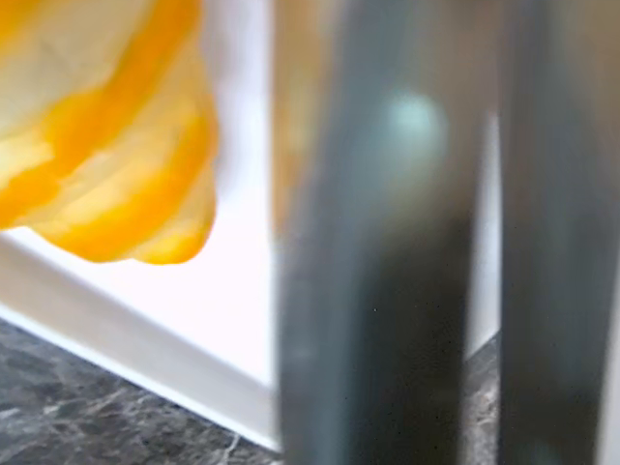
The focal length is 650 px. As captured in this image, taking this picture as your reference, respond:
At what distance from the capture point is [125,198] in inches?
5.35

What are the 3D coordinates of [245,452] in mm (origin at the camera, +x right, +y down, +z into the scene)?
(-17, 66, 236)

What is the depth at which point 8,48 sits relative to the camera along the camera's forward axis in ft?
0.330

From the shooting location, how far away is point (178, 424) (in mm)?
221

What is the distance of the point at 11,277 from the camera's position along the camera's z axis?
0.170 m

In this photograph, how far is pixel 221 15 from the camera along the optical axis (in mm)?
155

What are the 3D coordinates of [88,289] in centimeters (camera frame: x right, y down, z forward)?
(-5.2, 1.2, 18.3)

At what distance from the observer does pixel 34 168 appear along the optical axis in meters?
0.121

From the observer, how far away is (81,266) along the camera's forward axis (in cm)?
18.0

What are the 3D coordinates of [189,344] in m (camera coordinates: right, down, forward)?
(-0.031, 0.028, 0.203)

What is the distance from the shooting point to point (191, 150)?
0.457 feet

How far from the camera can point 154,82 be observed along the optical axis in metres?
0.123
